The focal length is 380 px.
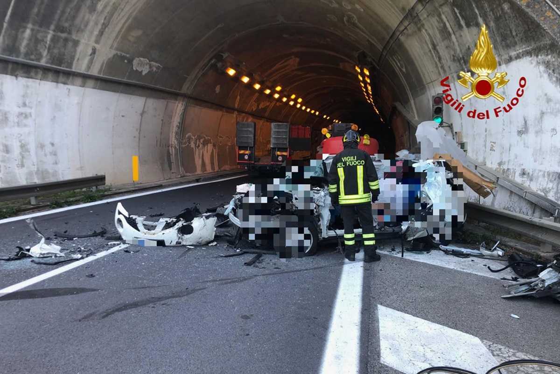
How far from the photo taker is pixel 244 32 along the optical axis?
50.9 feet

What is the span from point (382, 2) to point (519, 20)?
378 centimetres

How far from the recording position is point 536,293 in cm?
407

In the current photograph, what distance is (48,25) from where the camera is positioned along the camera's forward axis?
9.41 metres

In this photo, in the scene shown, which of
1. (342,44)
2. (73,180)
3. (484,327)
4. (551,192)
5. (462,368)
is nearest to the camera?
(462,368)

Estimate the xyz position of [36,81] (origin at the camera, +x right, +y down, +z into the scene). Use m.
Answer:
(-6.33, -2.75, 9.84)

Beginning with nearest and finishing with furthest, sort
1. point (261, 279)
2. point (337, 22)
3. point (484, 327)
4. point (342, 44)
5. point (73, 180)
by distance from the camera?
point (484, 327) < point (261, 279) < point (73, 180) < point (337, 22) < point (342, 44)

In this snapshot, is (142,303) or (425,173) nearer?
(142,303)

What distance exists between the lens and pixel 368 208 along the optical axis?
5.55m

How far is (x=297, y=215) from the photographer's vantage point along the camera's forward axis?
18.9ft

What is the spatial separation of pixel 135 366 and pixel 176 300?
4.09 ft

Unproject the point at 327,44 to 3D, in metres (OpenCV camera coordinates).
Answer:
(2.12, -6.33, 16.80)

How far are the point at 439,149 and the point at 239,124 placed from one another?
12.1 meters

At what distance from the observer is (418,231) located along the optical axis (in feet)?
20.0

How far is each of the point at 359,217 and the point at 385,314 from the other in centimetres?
204

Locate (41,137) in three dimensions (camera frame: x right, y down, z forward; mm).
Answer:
(-6430, -1326, 10188)

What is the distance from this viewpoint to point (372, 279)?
4.85m

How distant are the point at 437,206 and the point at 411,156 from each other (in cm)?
262

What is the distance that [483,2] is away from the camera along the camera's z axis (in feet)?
21.4

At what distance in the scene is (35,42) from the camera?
30.8 ft

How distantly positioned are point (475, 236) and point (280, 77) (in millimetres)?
18517

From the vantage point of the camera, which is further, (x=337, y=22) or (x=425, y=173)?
(x=337, y=22)

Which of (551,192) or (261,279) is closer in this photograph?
(261,279)
